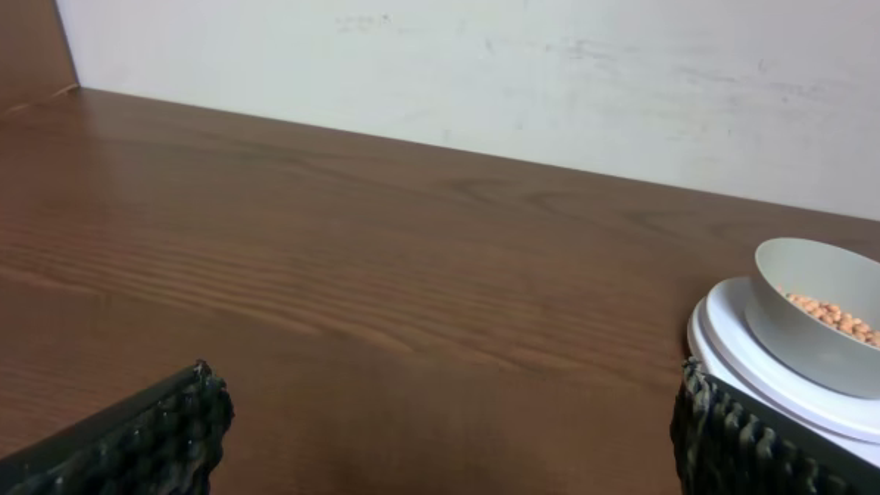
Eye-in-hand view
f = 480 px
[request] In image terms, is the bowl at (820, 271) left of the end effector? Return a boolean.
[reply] false
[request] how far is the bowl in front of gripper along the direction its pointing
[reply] In the pointing direction, the distance still to close between the jaws and the bowl is 23.2 cm.
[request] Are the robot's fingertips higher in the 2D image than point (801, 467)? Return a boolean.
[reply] True.
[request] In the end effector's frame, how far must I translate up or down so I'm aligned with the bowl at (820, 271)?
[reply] In gripper coordinates, the vertical correction needed to align with the bowl at (820, 271) is 11.0 cm down.
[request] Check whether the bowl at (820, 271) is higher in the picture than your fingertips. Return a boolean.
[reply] True.
